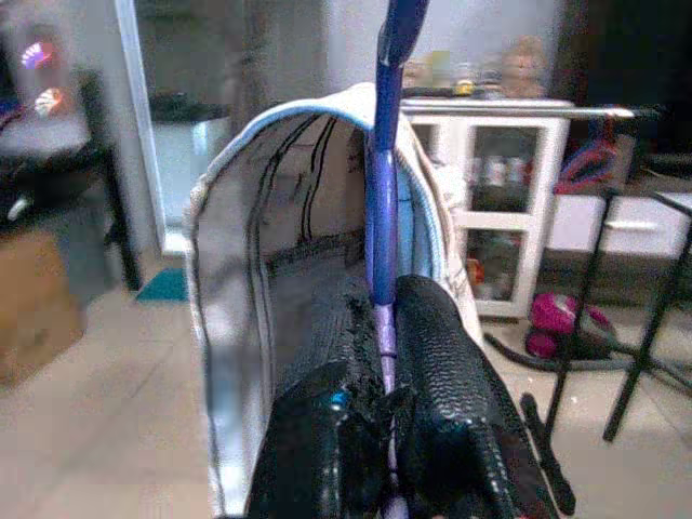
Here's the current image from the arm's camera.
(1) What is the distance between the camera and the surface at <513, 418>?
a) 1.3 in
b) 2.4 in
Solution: b)
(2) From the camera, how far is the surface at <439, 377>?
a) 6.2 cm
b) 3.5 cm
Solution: a)
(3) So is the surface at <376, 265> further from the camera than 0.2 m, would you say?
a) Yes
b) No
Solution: b)
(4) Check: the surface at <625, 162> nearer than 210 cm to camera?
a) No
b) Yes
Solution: b)
